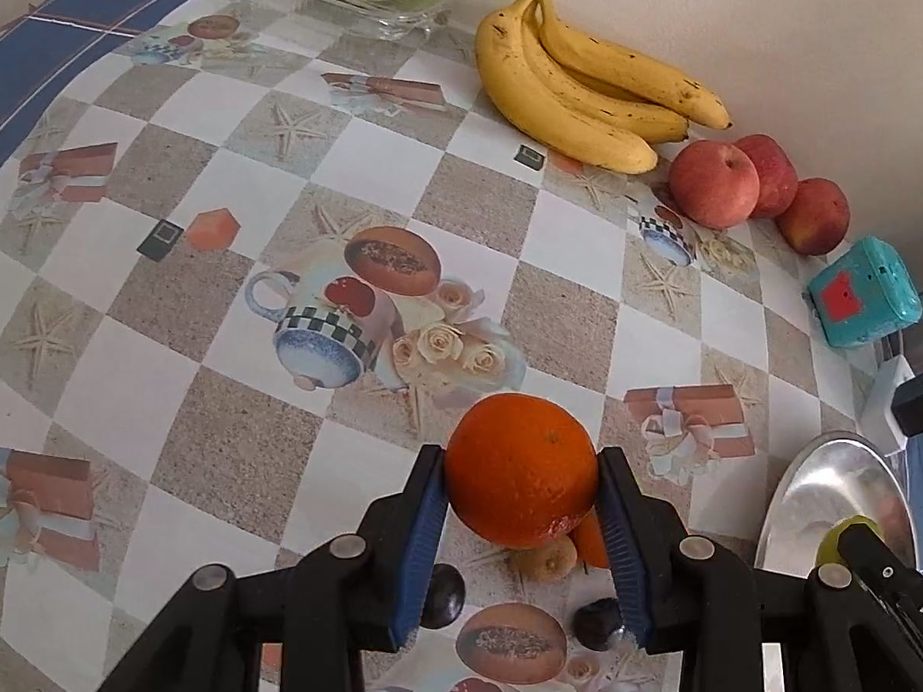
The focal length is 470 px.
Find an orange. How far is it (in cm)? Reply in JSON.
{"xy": [518, 463], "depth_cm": 10.2}
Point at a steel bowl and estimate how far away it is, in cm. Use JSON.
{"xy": [838, 477], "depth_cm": 28.9}
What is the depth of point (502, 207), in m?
0.284
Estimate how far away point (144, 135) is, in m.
0.213
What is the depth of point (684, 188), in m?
0.336
